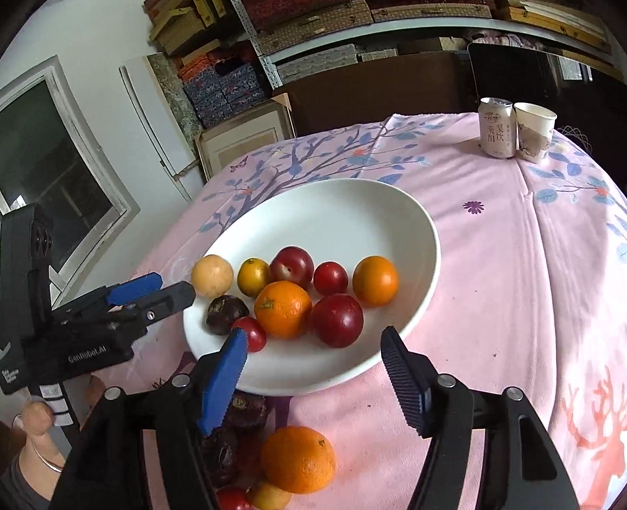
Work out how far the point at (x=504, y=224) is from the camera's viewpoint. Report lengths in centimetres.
About 20.9 cm
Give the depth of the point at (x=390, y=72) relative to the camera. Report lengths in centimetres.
About 82.8 cm
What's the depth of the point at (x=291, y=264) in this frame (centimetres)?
About 21.3 cm
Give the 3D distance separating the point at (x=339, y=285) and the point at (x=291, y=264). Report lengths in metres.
About 0.045 m
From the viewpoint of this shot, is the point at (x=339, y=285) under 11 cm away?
No
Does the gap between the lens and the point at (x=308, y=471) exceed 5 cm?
Yes
